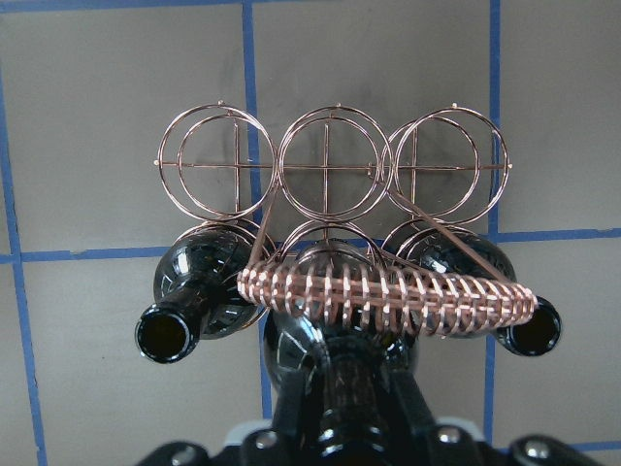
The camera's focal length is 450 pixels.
how far between the surface at column 131, row 412 and the coiled handle near column 388, row 292
(Unit: cm) Digits only.
Answer:
44.4
Could you estimate how far the surface at column 356, row 387 is from the camera (cm)? Digits only.
Answer:
13.4
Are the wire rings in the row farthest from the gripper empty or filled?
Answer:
Empty
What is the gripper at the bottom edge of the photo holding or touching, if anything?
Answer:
A dark glass bottle
If I'm looking through this camera, how far away is the surface at column 131, row 412 (cm)? Digits only.
Answer:
47.5
At what distance from the camera does the coiled handle near column 388, row 292 appear (cm)? Digits only.
Answer:
12.9
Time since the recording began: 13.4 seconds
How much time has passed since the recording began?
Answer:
13.4 seconds have passed since the recording began.
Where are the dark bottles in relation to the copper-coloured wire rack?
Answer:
The dark bottles are in the front row of the copper-coloured wire rack.
